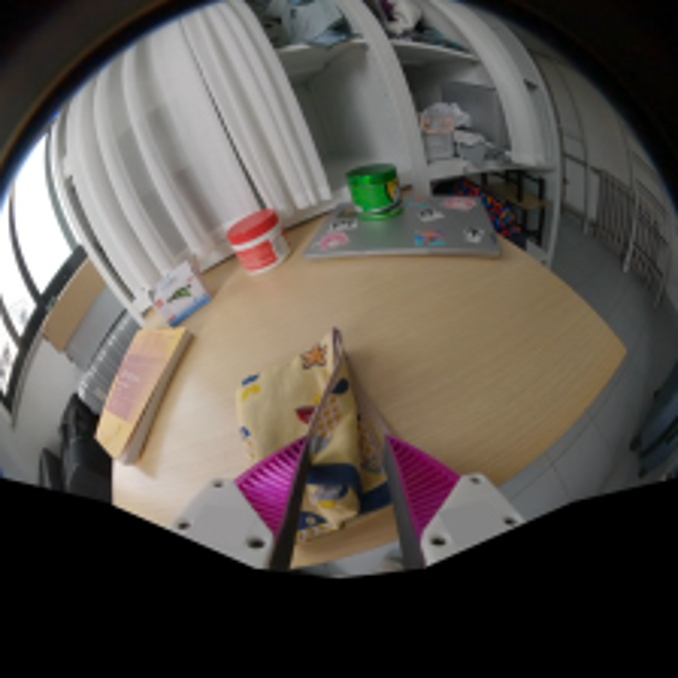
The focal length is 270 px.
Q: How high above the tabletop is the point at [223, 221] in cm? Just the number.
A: 9.2
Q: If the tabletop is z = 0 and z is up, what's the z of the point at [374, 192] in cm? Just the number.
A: 7.1
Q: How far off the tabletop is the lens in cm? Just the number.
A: 21.4
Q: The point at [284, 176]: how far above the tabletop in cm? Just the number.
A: 13.0
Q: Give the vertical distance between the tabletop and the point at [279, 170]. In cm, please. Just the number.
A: 14.5
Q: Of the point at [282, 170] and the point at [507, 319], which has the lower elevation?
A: point at [507, 319]
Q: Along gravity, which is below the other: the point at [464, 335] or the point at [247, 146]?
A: point at [464, 335]
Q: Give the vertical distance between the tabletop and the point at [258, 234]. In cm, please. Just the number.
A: 7.2
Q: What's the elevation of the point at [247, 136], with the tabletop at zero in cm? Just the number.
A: 23.8
